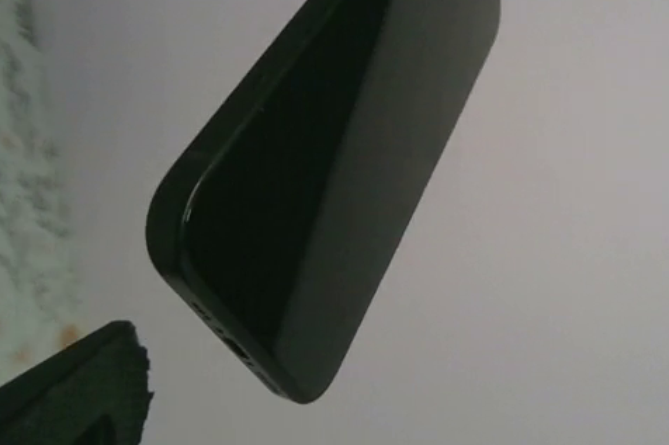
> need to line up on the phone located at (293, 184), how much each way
left by 0.024 meters, up by 0.016 meters
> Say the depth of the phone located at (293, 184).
0.112 meters
